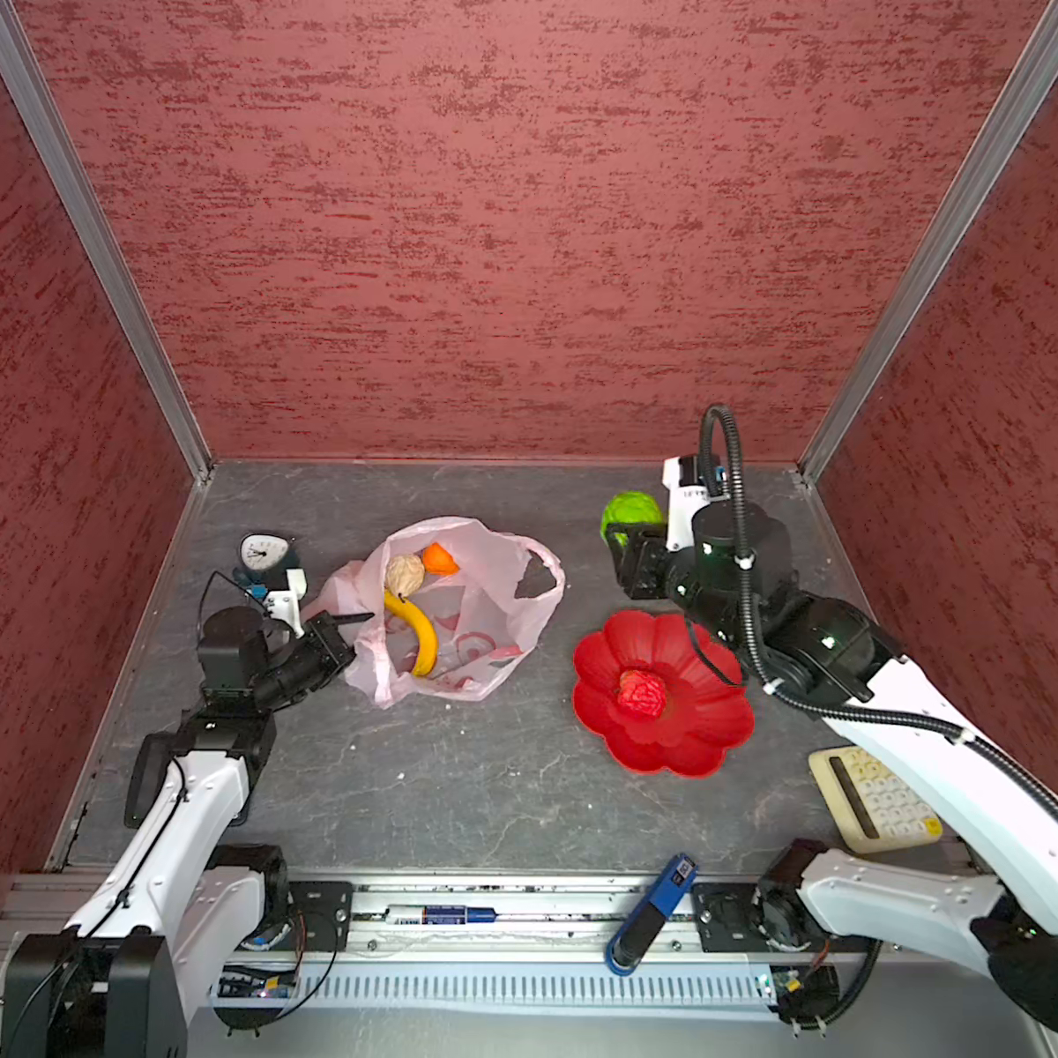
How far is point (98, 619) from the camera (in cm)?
95.0
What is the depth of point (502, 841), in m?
0.814
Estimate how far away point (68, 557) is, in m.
0.875
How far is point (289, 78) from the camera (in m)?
0.769
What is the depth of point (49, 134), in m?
0.803
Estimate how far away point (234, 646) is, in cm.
61.6
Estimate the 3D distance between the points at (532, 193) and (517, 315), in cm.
18.6
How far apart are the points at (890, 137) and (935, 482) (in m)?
0.476
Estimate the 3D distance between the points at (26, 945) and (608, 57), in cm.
99.0
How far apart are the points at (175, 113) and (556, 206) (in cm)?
50.2
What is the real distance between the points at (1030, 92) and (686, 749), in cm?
92.4
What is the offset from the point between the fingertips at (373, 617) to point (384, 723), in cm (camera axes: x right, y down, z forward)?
0.1, 16.4, 9.4
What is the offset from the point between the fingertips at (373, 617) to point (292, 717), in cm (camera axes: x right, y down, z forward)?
-13.1, 15.5, 9.3
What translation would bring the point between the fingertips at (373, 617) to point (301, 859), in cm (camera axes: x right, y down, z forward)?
-8.7, 29.9, -1.8
